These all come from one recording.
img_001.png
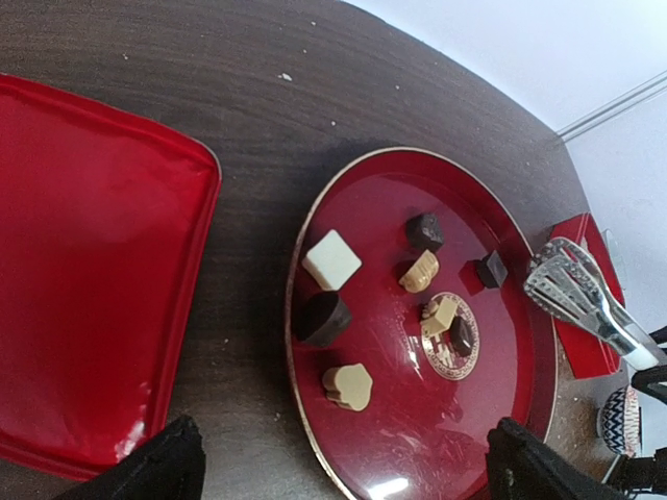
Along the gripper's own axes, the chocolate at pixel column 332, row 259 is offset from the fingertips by 1cm to the left, 0cm up and 12cm forward.
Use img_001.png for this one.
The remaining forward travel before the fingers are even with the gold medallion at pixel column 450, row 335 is 15cm.
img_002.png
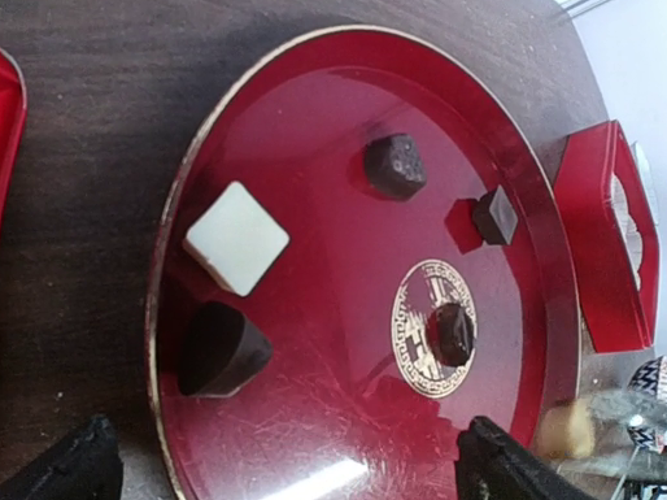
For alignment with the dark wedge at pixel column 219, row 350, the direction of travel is left.
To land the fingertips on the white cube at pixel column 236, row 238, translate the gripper 2cm to the left, 2cm up and 6cm forward.
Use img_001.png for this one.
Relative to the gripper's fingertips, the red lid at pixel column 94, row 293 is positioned 12cm to the left, 1cm up and 6cm forward.
